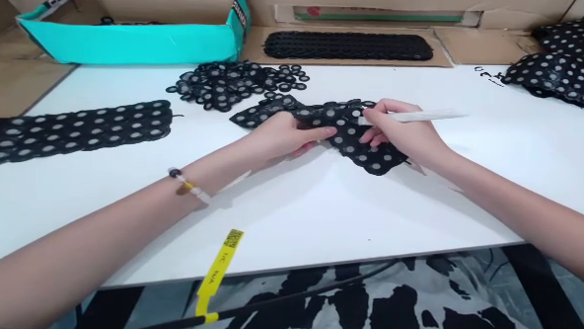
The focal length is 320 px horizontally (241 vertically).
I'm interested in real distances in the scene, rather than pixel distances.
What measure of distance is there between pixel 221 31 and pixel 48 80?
278 mm

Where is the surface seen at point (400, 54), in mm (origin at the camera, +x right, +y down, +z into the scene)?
(200, -271, 537)

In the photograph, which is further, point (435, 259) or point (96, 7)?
point (96, 7)

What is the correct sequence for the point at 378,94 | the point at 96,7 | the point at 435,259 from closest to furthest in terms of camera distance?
the point at 435,259
the point at 378,94
the point at 96,7

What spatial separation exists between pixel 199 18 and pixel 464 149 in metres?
0.584

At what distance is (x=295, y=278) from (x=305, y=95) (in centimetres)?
31.6

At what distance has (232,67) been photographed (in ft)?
1.724

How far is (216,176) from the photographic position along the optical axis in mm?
344

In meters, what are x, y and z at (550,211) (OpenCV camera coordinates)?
(0.246, 0.063, 0.281)

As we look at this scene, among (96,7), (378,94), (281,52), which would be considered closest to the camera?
(378,94)

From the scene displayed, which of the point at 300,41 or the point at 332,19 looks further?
the point at 332,19

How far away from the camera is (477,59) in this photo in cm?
53.5

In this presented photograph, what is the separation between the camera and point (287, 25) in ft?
2.052

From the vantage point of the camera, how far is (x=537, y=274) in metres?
0.400

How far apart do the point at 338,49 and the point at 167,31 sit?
10.89 inches

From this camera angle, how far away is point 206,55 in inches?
20.66

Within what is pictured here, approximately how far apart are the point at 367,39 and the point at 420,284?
0.528 metres

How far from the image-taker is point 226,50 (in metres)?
0.509

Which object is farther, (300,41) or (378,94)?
(300,41)

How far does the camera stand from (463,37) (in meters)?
0.586

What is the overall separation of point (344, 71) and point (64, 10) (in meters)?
0.513

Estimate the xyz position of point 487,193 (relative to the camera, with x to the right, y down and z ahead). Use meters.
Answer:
(0.195, 0.041, 0.304)

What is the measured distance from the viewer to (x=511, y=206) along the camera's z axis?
0.973 ft
